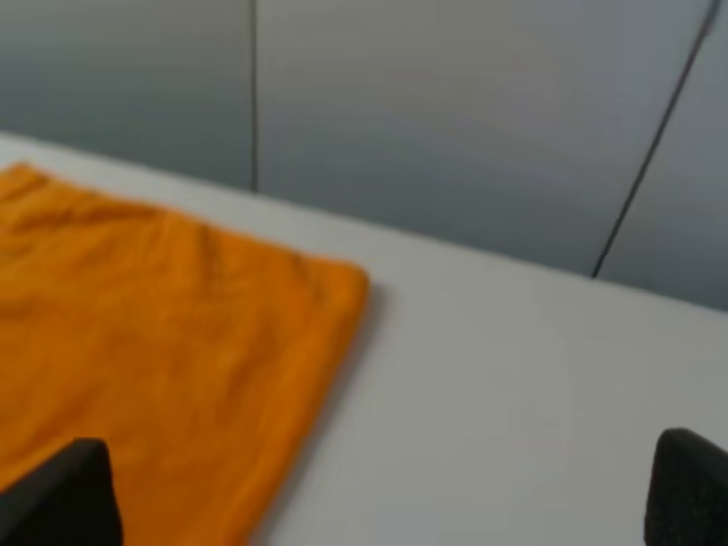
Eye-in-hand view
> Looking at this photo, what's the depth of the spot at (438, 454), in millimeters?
The depth is 444 mm.
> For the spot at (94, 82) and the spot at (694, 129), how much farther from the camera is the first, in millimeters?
by 131 mm
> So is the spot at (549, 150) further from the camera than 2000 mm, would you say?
nope
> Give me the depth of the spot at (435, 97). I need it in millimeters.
The camera is 639 mm from the spot at (435, 97).
